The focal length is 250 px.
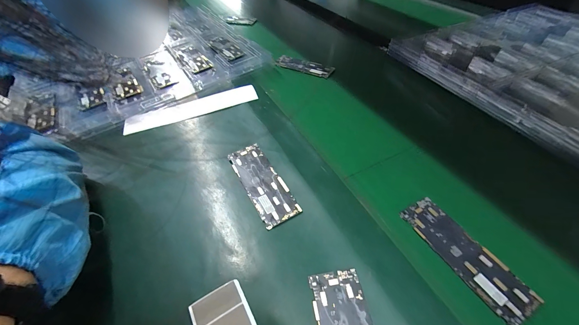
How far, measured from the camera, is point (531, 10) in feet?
1.78

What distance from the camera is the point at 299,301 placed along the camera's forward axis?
0.712 ft

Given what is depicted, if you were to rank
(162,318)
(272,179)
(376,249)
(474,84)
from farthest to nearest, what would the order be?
1. (474,84)
2. (272,179)
3. (376,249)
4. (162,318)

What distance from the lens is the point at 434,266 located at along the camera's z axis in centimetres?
23.5

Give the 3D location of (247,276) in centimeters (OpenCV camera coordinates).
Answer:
(-4.0, 10.8, 23.5)

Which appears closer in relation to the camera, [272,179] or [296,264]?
[296,264]

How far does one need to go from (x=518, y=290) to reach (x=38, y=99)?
0.71 metres

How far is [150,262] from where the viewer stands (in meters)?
0.25

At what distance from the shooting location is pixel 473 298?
21.7 cm

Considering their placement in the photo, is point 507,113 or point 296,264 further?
point 507,113

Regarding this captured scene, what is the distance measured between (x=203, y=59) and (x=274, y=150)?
0.29m

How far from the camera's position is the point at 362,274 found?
0.23 metres

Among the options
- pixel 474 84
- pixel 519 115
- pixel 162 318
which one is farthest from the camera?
pixel 474 84

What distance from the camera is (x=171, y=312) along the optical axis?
0.709 ft

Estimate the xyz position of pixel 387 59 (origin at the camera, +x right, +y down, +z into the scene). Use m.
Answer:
(0.208, -0.218, 0.524)

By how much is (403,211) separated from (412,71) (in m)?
0.32

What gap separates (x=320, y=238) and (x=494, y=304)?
0.16 meters

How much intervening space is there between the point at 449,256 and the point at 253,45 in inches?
19.20

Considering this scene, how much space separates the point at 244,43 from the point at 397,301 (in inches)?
20.65

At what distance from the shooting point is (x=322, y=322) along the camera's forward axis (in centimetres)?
20.5

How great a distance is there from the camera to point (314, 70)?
1.615 feet

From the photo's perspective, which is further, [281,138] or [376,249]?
[281,138]

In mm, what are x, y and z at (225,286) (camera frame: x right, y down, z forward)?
(-60, 115, 229)
